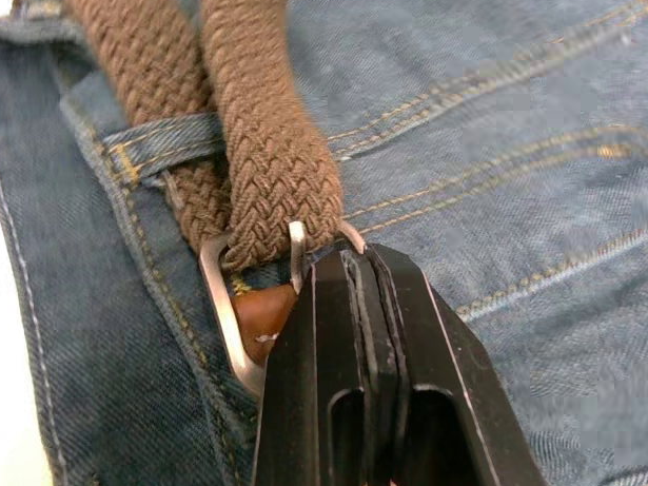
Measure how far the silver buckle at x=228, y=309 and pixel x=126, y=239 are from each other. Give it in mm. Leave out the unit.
38
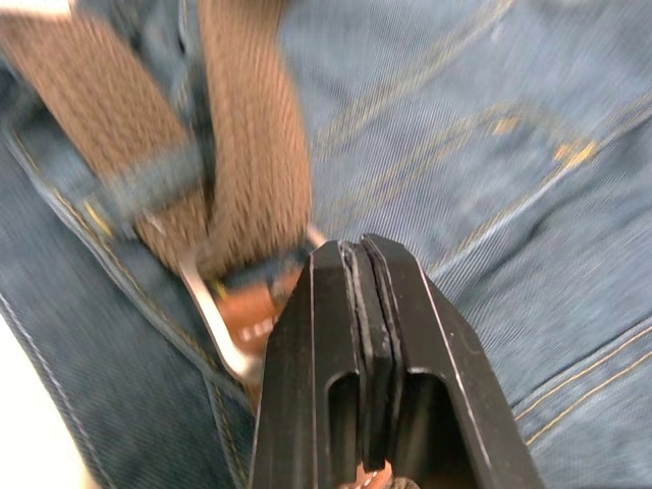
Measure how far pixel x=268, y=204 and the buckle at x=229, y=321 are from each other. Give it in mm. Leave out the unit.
32
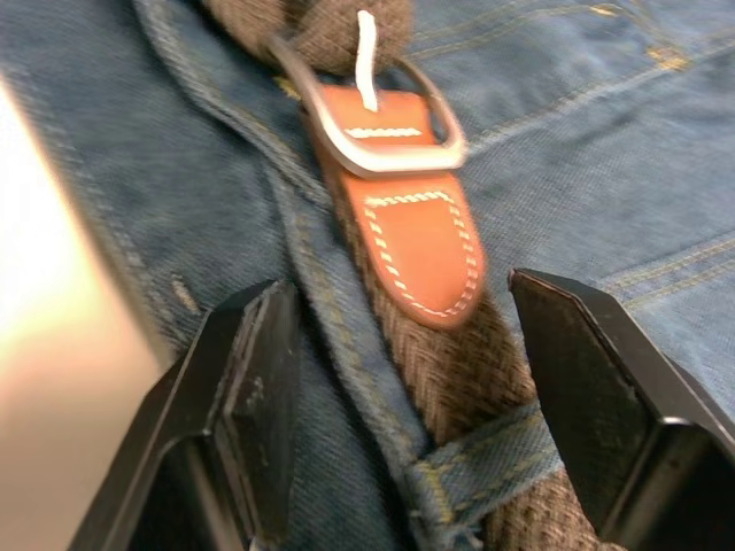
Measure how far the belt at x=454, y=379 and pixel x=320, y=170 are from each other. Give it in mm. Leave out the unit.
56
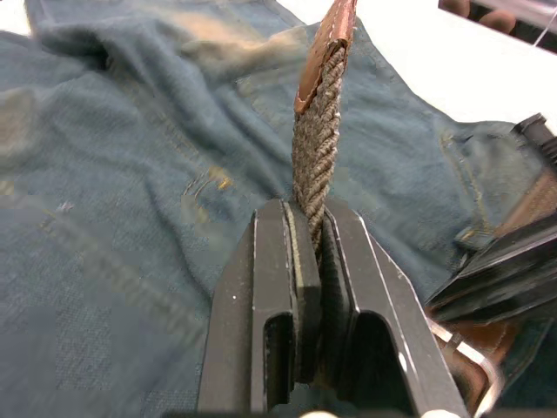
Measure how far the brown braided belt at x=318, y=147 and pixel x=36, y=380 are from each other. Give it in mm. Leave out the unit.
135
